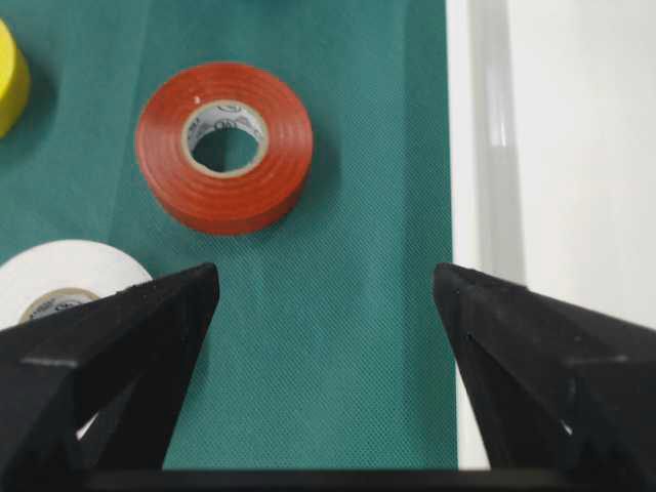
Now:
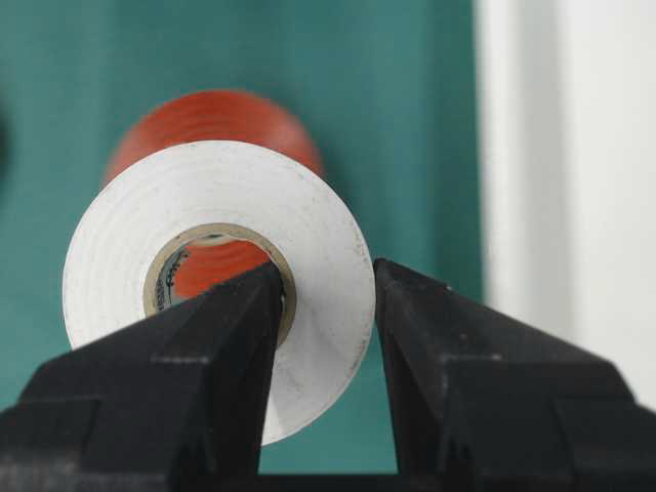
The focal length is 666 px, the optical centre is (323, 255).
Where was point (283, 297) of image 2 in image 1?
moved
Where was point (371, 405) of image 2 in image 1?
[341, 334]
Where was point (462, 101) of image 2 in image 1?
[436, 105]
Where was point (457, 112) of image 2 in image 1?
[431, 112]
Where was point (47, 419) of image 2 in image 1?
on the gripper
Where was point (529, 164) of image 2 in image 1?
[487, 157]
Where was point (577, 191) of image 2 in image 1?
[525, 181]
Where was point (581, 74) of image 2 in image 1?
[531, 96]
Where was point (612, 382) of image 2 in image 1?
on the gripper
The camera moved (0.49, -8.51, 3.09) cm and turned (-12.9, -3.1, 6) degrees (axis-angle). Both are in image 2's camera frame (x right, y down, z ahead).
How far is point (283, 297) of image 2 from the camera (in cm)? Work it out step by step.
Match in image 1: it moved, so can't triangulate
Estimated depth ≈ 15.1 cm
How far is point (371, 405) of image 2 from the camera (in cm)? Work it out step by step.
Match in image 1: (341, 334)
Lens distortion: small
With the camera's turn undone = (341, 334) rotated by (12.9, 3.1, -6) degrees = (378, 179)
Parallax in y = 179 - 405 = -226 px
Pixels from centre = 179 - 255 = -76 px
Depth = (focal length · move down - pixels from centre · move ahead) / parallax = (666 · (-8.51) - (-76) · 3.09) / (-226) = (-5667.66 - (-234.84)) / (-226) = -5432.82 / (-226) = 24.0 cm
